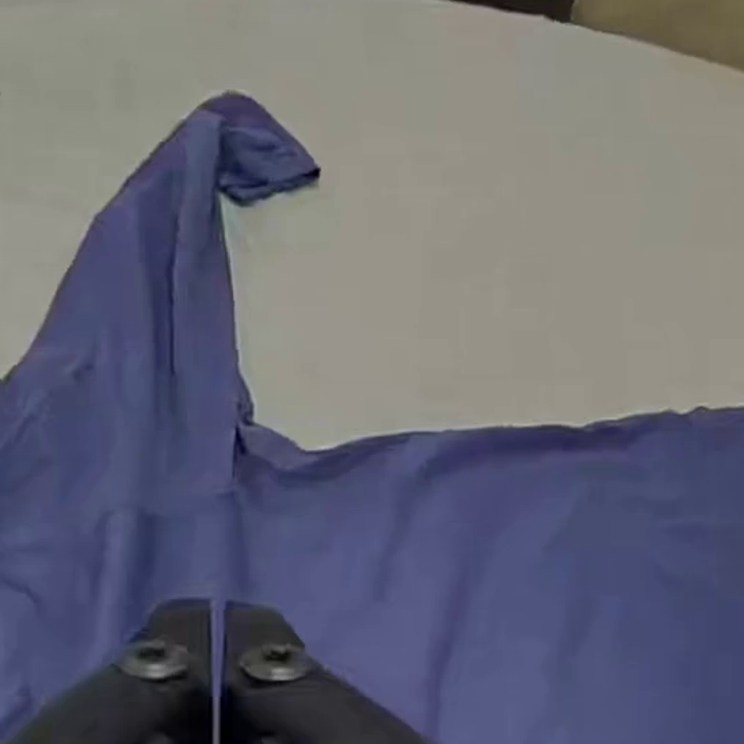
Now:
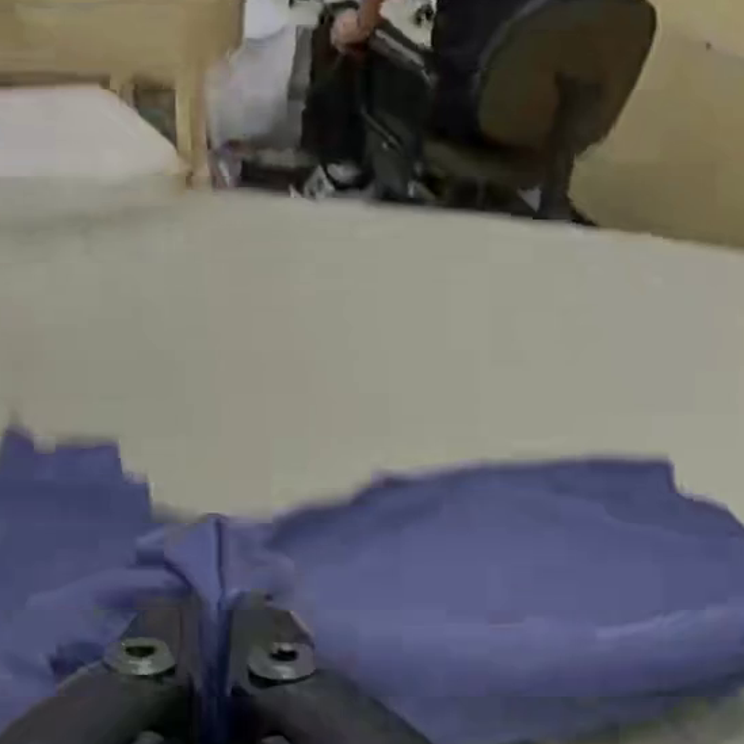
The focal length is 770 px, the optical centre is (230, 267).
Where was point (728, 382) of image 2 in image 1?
[704, 158]
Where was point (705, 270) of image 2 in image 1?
[693, 75]
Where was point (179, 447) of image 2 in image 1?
[144, 136]
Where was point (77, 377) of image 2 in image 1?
[55, 85]
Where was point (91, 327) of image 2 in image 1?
[72, 53]
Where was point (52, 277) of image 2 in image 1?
[39, 18]
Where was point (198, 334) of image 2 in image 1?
[173, 60]
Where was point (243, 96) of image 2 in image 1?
out of view
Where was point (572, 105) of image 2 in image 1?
out of view
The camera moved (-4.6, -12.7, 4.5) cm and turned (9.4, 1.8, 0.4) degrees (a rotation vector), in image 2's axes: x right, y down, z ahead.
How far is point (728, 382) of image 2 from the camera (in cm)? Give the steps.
Match in image 1: (704, 158)
Lens distortion: too large to triangulate
Depth ≈ 73.7 cm
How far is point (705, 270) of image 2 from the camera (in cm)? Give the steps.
Match in image 1: (693, 75)
Lens distortion: too large to triangulate
Depth ≈ 100.7 cm
